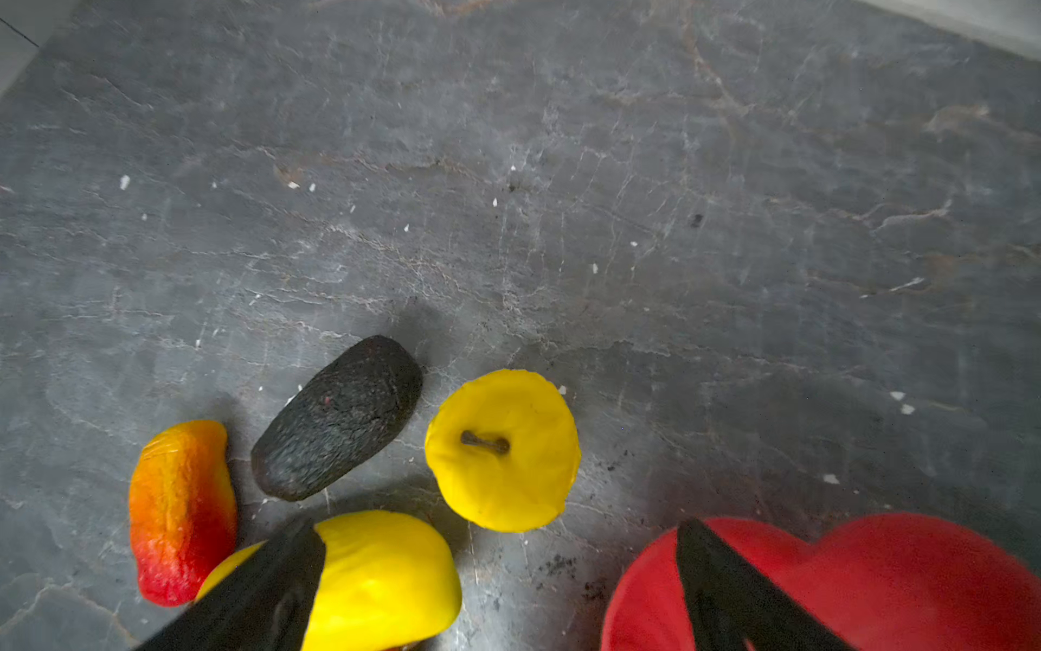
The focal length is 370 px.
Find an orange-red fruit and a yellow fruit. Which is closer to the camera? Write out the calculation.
Orange-red fruit: pixel (182, 496), depth ≈ 18.4 cm
Yellow fruit: pixel (504, 455), depth ≈ 14.7 cm
Compare the depths: 14.7 < 18.4
Closer: yellow fruit
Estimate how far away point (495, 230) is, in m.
0.223
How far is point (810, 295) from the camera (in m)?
0.200
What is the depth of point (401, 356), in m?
0.182
